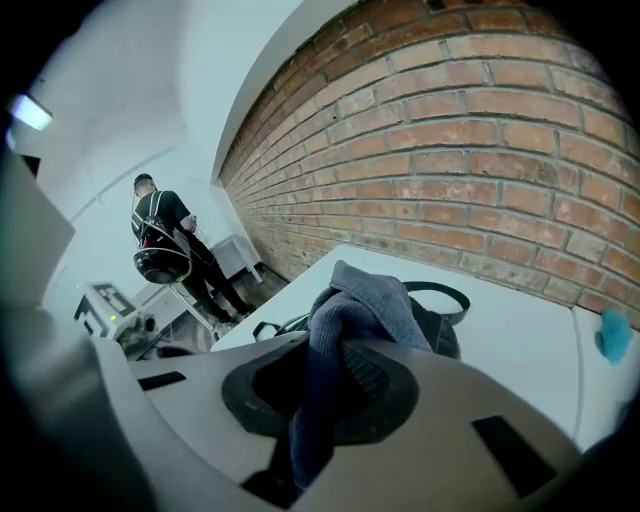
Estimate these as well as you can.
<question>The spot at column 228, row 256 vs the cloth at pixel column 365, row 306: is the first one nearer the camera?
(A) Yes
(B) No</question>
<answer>B</answer>
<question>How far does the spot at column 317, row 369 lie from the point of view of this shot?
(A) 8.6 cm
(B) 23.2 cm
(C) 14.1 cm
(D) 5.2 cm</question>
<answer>A</answer>
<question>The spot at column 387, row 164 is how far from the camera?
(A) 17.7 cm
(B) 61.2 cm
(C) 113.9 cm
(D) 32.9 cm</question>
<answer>D</answer>
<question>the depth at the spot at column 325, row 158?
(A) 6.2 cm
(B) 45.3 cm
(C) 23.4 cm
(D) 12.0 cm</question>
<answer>B</answer>
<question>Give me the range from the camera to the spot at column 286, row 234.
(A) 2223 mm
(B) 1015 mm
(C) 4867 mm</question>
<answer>B</answer>
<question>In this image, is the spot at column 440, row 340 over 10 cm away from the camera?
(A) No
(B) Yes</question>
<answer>B</answer>
